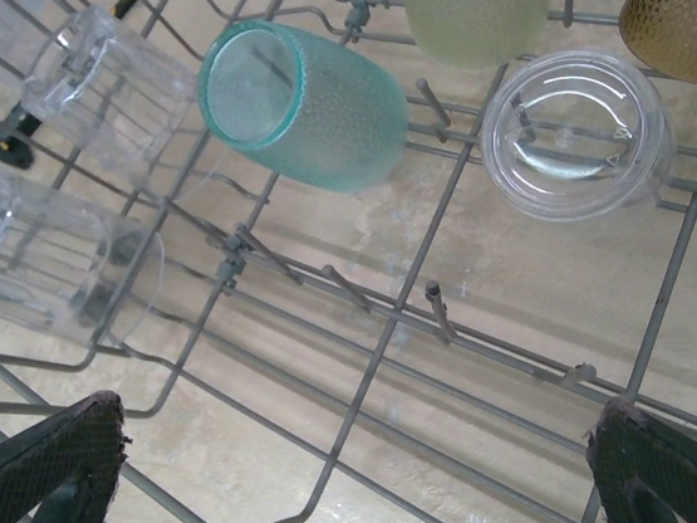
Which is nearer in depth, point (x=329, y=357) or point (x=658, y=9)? Point (x=658, y=9).
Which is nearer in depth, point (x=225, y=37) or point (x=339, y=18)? Point (x=225, y=37).
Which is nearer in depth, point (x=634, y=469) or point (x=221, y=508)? Point (x=634, y=469).
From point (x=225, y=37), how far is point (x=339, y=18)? 195 mm.
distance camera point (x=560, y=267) 262 mm.
